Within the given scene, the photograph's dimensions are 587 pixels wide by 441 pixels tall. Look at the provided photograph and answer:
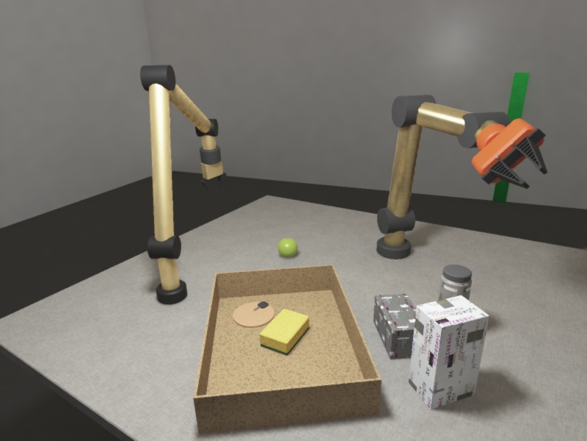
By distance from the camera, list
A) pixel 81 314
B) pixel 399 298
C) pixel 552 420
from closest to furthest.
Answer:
pixel 552 420 < pixel 399 298 < pixel 81 314

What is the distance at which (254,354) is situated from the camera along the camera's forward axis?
79.6 cm

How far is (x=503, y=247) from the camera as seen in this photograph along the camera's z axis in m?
1.238

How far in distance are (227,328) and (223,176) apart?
2.238ft

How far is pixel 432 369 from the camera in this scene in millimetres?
639

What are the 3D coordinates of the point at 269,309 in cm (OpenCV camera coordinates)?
(-5.8, 21.4, 93.9)

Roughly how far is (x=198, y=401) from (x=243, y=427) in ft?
0.301

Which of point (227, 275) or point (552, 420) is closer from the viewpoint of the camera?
point (552, 420)

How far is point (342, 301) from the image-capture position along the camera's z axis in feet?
2.913

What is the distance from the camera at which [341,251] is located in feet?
4.060

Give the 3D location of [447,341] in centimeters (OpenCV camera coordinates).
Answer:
(24.5, 19.2, 61.6)

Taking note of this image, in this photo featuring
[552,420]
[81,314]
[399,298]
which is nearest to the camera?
[552,420]

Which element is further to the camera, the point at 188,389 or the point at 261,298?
the point at 261,298

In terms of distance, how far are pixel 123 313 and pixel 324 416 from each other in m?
0.567

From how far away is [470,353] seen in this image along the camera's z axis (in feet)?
2.115

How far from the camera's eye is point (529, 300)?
3.136ft

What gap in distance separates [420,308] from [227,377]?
38.1 cm

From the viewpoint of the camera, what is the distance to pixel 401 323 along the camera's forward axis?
0.770 meters

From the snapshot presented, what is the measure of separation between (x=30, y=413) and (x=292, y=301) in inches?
48.43

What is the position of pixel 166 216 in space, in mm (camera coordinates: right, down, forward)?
(-306, -10, 934)

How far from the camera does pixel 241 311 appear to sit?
3.063 ft

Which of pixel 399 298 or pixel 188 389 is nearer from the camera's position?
pixel 188 389

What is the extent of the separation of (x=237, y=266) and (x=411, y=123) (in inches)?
24.88
